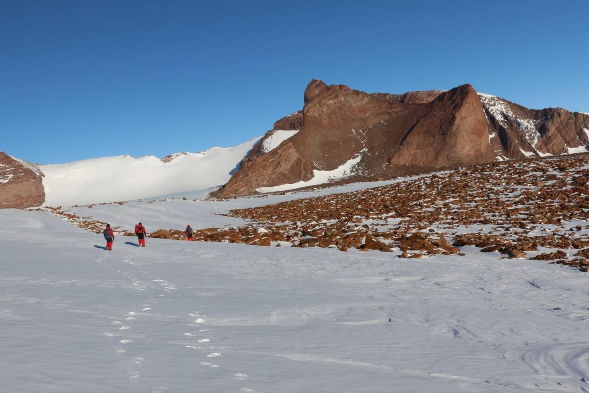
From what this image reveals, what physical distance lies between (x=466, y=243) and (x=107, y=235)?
14.6 m

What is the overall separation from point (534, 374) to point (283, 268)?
9.74 metres

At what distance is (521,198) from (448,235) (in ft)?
29.6

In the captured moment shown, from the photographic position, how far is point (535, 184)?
28.7m

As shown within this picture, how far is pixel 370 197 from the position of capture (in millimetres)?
36399

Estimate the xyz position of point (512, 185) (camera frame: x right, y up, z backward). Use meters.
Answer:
(15.40, 0.74, -29.70)

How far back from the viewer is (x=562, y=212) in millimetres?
20883

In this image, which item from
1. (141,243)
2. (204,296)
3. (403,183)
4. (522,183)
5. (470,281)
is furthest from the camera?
(403,183)

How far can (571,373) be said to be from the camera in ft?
16.1

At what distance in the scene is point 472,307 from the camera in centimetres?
857

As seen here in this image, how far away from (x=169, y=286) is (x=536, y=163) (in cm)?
3535

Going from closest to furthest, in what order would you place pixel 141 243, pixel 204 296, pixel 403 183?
pixel 204 296 → pixel 141 243 → pixel 403 183

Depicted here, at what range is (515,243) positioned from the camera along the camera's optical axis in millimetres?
16357

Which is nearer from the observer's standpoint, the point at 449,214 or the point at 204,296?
the point at 204,296

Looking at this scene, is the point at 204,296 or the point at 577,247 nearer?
the point at 204,296

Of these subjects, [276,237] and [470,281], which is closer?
[470,281]

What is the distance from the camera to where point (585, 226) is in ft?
59.0

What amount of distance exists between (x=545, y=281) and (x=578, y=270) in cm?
177

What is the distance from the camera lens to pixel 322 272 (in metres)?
13.2

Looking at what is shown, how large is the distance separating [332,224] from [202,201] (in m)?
27.2

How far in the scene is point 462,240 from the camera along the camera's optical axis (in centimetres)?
1764

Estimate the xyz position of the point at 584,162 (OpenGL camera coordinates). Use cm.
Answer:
(2262, 271, -3249)

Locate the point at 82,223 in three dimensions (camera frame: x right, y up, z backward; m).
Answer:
(-13.49, -1.82, -29.24)
